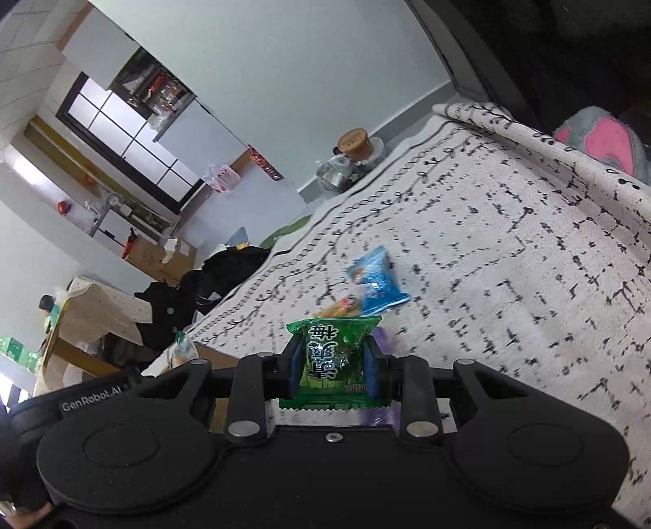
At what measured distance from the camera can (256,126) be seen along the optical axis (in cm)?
113.3

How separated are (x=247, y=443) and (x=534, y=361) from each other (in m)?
0.192

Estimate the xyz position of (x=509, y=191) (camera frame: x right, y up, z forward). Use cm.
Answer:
(16.0, 7.0, 23.9)

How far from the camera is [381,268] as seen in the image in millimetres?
277

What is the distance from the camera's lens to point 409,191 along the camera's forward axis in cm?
32.9

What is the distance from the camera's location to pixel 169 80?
194.7cm

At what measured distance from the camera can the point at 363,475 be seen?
0.044 meters

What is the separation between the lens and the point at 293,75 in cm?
101.6

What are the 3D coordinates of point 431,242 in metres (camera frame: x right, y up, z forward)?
(0.090, 0.023, 0.275)

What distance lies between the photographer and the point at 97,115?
1.991 m

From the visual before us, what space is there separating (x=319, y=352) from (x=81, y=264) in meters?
1.786

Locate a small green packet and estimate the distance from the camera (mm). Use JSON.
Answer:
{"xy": [334, 354], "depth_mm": 123}

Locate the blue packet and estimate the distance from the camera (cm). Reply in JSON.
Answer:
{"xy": [376, 281], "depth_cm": 27.3}

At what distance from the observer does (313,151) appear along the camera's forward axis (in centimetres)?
126.8

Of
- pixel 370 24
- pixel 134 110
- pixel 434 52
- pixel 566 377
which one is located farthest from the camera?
pixel 134 110

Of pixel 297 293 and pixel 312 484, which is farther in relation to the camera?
pixel 297 293

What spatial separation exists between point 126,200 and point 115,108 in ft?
3.165

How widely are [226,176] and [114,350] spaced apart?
151.2cm

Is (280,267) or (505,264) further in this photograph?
(280,267)
